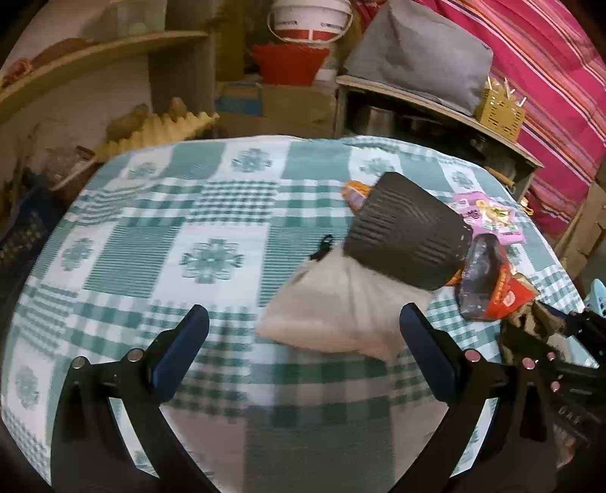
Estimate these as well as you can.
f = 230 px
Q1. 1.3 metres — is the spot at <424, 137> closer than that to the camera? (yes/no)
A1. yes

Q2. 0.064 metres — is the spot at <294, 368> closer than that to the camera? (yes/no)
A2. no

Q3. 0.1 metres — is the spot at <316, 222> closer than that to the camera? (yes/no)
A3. no

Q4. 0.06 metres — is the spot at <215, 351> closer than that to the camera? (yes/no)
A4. no

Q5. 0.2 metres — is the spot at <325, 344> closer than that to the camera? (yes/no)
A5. yes

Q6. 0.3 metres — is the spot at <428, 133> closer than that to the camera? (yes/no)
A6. no

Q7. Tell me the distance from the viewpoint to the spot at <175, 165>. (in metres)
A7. 0.258 metres

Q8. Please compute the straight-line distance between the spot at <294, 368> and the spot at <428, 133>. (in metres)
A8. 1.022 metres

